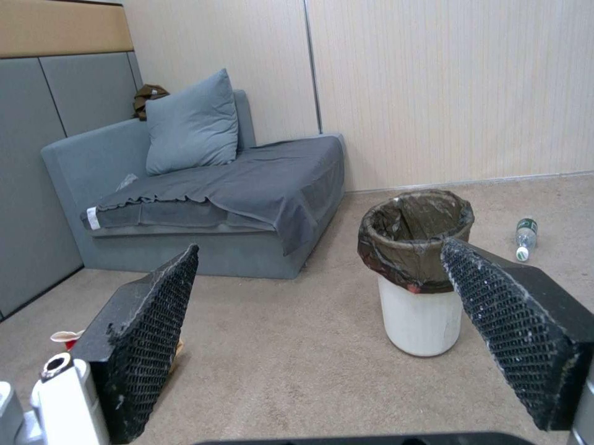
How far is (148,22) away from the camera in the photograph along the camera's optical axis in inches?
72.62

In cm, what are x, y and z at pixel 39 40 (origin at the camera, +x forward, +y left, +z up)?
(159.7, 136.7, 75.3)

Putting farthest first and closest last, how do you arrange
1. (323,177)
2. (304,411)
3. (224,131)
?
(224,131) → (323,177) → (304,411)

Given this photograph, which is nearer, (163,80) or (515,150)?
(515,150)

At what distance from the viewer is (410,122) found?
4.958 feet

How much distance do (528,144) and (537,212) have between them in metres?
0.338

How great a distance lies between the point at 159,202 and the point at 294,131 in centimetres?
83.8

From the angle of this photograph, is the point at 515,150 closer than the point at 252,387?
No

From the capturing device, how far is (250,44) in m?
1.666

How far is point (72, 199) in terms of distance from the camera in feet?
5.083

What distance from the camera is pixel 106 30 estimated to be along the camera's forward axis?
185.3cm

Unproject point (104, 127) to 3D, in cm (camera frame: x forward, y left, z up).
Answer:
(177.6, 113.3, 44.4)

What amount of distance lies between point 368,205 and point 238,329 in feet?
2.826

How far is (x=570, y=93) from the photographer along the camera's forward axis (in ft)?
4.047

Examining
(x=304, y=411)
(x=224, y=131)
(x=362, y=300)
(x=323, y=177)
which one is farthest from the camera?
(x=224, y=131)

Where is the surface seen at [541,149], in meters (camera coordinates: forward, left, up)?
(1.347, -1.118, 0.264)

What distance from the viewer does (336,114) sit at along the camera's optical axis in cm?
163.9

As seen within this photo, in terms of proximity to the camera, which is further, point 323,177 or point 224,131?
point 224,131

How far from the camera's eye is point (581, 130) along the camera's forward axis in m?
1.266

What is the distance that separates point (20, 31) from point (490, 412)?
7.460 ft

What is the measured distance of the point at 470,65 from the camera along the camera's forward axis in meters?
1.332

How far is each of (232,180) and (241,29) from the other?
30.06 inches

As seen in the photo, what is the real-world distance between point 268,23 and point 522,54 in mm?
1182
